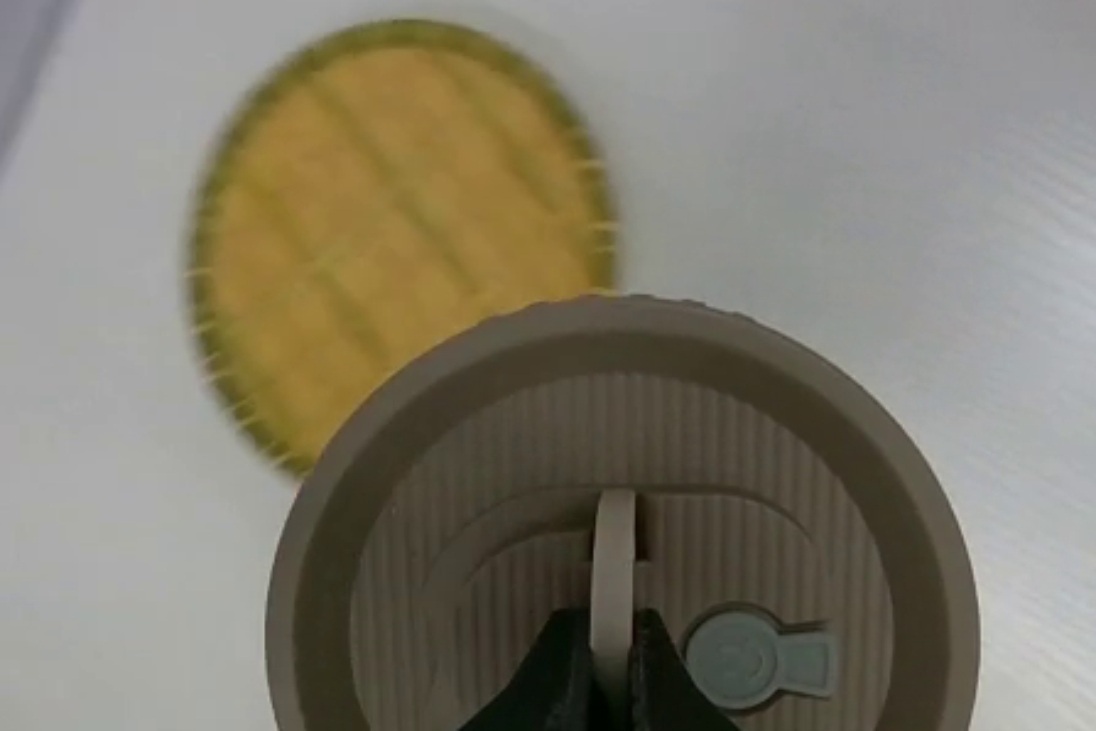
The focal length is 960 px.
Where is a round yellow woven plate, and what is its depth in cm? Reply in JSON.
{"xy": [405, 190], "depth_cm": 36.0}
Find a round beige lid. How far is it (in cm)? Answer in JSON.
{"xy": [802, 565], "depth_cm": 15.0}
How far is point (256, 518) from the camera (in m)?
0.400
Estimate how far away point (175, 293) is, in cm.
40.1
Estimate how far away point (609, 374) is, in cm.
14.8
